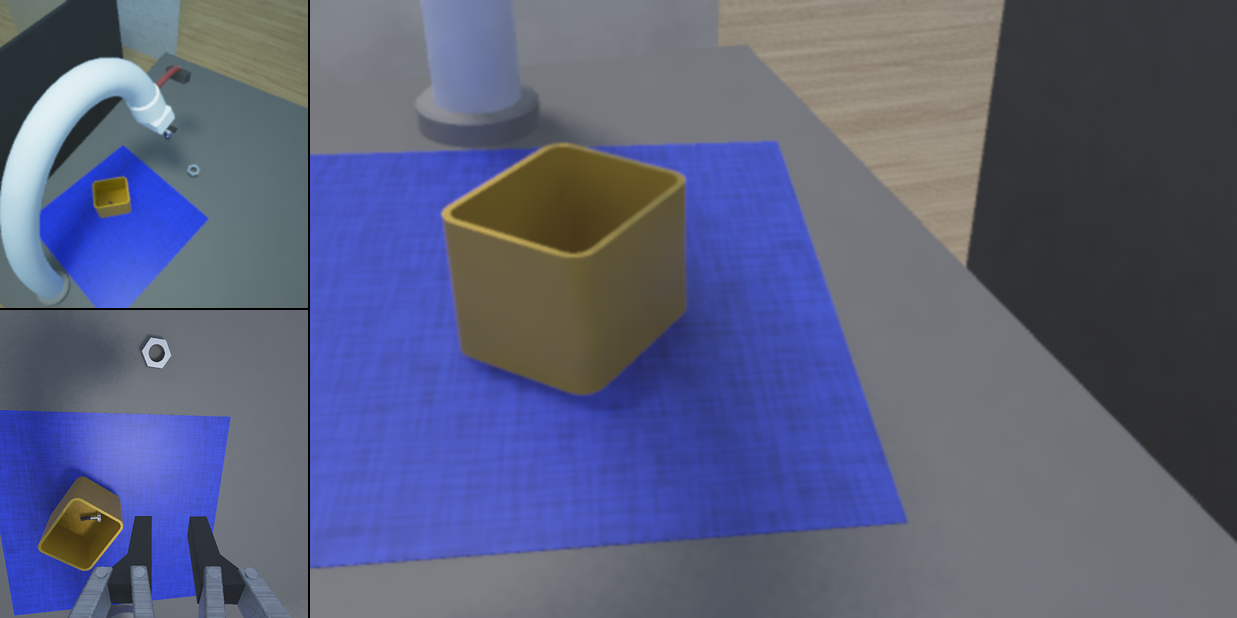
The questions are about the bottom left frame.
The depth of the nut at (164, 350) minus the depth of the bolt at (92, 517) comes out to -67 mm.
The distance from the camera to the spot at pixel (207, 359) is 392 mm.
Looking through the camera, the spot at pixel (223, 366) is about 401 mm away.
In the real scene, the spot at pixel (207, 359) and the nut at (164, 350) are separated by 78 mm, point to point.
